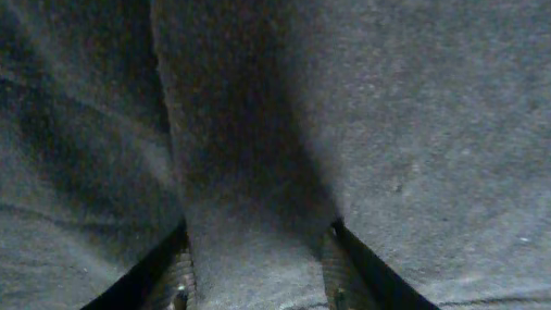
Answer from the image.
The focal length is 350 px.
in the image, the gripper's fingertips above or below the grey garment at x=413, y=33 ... below
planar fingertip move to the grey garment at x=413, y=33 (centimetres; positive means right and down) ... [+3.0, -5.7]
